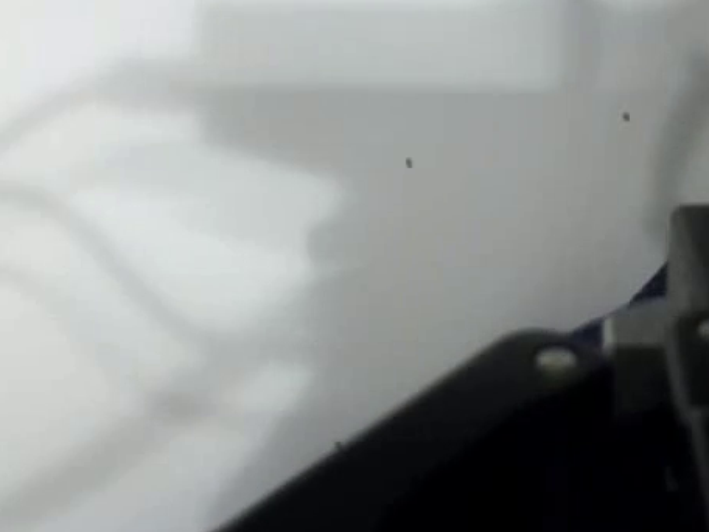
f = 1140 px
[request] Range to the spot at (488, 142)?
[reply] 36 cm.
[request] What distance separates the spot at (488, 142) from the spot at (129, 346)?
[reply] 13 cm.
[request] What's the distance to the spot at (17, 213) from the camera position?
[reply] 37 cm.
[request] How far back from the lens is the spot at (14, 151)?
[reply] 37 cm.
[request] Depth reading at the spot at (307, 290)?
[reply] 38 cm.
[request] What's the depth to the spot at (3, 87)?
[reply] 36 cm.
